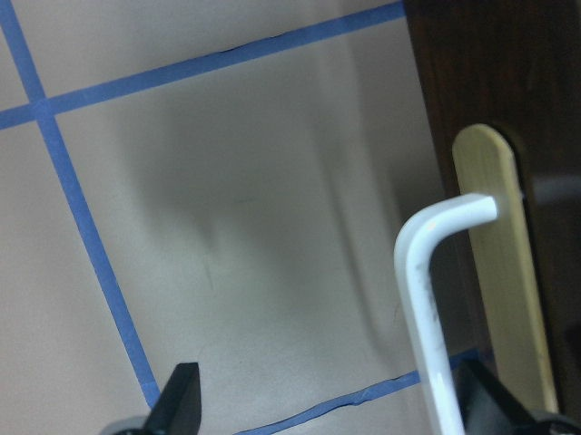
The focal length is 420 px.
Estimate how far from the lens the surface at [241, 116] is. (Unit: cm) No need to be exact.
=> 27 cm.
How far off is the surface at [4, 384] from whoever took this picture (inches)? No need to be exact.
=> 11 in.
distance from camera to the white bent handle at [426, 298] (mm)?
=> 158 mm.
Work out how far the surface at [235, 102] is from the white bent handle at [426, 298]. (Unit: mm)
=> 171 mm.
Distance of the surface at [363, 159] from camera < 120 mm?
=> No.
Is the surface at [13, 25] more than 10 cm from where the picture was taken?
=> Yes.
